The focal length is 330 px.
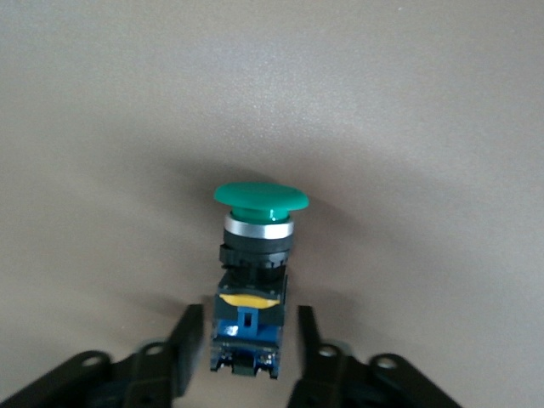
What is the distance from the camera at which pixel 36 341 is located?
0.582 feet

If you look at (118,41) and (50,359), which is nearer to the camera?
(118,41)

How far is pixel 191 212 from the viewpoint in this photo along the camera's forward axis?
159mm

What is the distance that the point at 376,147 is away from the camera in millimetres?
149

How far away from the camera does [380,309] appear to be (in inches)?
6.36

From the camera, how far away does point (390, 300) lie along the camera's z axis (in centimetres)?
16.0

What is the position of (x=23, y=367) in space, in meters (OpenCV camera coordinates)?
(-0.139, 0.090, 0.181)

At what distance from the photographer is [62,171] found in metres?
0.160

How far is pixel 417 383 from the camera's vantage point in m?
0.098

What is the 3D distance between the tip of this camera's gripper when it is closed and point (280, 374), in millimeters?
33

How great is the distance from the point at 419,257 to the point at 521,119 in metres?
0.075

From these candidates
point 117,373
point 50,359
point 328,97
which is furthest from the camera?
point 50,359

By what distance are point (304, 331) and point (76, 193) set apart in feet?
0.418

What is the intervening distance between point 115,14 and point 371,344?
198 mm

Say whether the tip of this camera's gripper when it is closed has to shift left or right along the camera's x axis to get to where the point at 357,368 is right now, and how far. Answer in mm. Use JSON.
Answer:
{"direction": "right", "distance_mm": 40}

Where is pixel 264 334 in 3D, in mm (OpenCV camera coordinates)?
(-4, 52, 132)

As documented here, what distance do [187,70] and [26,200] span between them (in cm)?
10.4

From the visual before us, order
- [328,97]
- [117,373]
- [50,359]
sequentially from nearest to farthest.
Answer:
1. [117,373]
2. [328,97]
3. [50,359]

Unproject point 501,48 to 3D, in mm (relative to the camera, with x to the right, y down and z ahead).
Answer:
(96, -67, 138)

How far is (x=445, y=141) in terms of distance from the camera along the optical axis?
0.479ft

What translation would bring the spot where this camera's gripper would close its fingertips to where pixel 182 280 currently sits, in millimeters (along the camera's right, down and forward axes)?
(-35, -22, 2)

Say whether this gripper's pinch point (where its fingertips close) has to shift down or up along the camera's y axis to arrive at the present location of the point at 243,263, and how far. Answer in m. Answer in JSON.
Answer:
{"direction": "up", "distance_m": 0.037}

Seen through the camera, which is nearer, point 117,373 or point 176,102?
point 117,373

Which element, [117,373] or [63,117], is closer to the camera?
[117,373]

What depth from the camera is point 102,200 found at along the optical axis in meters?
0.161

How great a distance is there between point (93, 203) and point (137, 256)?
0.110 feet

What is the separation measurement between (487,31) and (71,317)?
241mm
